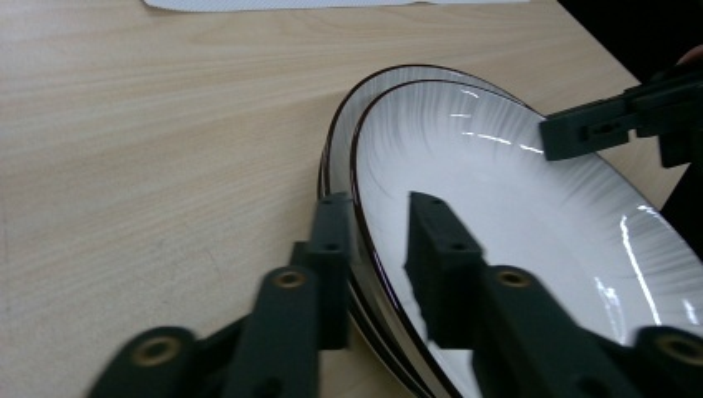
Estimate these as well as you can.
Prompt: For this image, determine the depth of the point at (224, 33). Report lengths in centimetres. Tell me briefly.
Response: 20.1 centimetres from the camera.

Prompt: Is the point at (138, 52) nearer the camera than the point at (87, 216) is? (yes/no)
Response: No

Prompt: Give me the depth of the point at (146, 42). Report lengths in centimetres. Tell me briefly.
Response: Depth: 17.7 centimetres.

Prompt: The point at (428, 252) from the point at (146, 42), distance (centimetres)? Tell me briefly.
Response: Best guess: 17.8 centimetres.

Prompt: Is it the case that the point at (101, 261) lies farther from the camera than the point at (428, 252)? (yes/no)
Response: Yes

Prompt: Can you tell how far the point at (125, 216) is from the camera (centimetres)? Tell me briefly.
Response: Somewhere near 13.3 centimetres.

Prompt: Roughly how far is the point at (87, 216) from the point at (125, 216) in the actual scene (centimetres)? Tell me briefly.
Response: approx 1.2 centimetres

